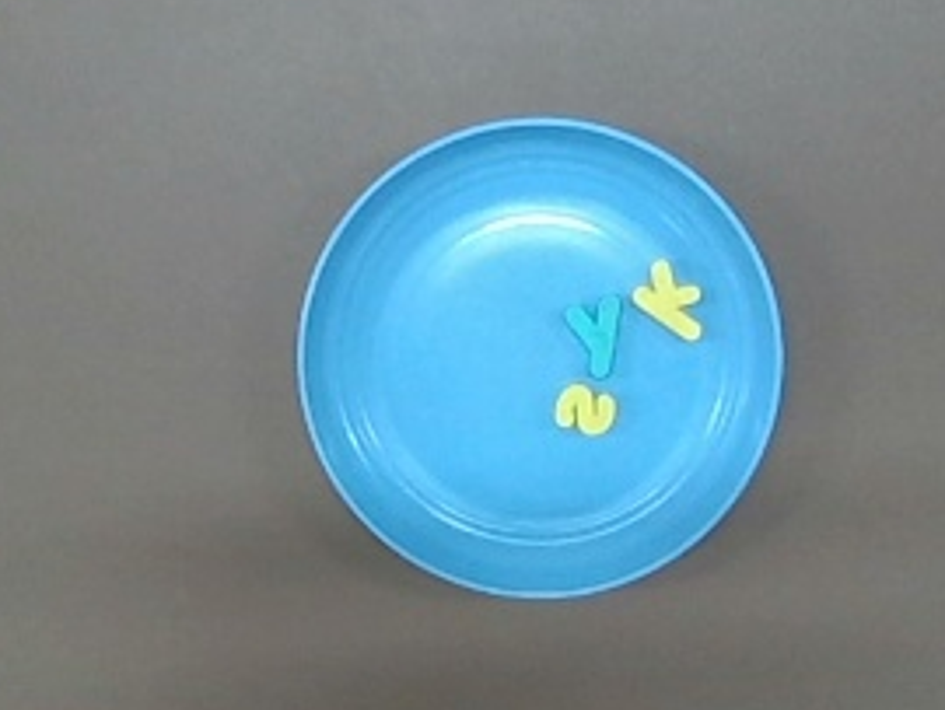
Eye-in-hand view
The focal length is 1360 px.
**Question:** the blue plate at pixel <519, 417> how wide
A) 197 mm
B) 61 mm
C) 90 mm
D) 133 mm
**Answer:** A) 197 mm

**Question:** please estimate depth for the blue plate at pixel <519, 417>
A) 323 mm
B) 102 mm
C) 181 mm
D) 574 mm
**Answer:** D) 574 mm

